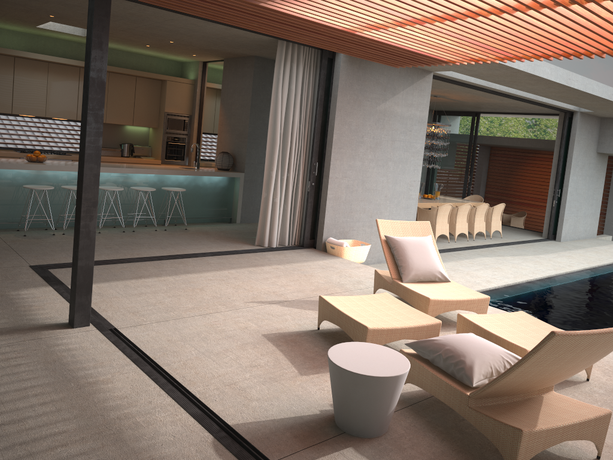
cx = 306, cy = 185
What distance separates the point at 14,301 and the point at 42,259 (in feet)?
4.82

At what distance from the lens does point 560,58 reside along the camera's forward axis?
5.91m

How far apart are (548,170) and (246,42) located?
13714 millimetres

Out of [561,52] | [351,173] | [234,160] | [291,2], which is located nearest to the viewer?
[291,2]

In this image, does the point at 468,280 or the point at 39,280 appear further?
the point at 468,280

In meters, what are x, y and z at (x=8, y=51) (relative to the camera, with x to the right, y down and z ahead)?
(-4.80, -2.16, 8.51)

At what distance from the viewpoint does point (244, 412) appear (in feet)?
10.0

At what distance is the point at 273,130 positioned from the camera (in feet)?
24.6

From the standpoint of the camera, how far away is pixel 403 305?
4531 millimetres

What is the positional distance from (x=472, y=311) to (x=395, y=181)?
3961 mm

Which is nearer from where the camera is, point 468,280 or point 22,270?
point 22,270

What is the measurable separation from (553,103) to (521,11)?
8796 mm

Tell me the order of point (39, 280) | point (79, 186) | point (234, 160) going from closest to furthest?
point (79, 186) → point (39, 280) → point (234, 160)

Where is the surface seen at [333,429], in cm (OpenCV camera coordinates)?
(15, 137, 297)

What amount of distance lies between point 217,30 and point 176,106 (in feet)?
11.8

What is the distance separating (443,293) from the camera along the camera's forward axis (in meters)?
5.09

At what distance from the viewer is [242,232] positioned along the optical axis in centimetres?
860

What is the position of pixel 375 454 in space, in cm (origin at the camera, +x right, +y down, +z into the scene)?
(36, 141, 277)

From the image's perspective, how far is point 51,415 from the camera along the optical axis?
2.80 metres

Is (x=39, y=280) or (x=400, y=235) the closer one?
(x=39, y=280)

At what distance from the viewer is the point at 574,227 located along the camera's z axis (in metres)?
13.8

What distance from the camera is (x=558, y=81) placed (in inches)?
348

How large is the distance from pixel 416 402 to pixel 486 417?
2.18ft
